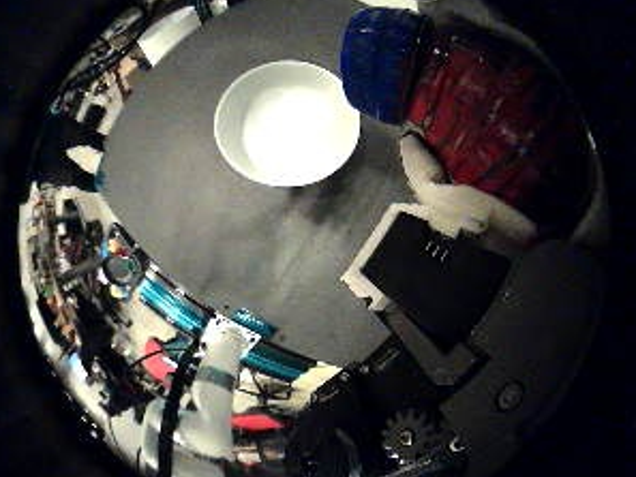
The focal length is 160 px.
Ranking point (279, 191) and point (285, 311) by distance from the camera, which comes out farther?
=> point (285, 311)
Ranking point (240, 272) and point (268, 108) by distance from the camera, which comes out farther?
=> point (240, 272)
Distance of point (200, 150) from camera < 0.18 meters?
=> no
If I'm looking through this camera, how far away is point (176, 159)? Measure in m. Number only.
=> 0.222
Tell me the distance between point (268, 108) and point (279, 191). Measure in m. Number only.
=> 0.139
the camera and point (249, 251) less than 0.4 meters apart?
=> yes
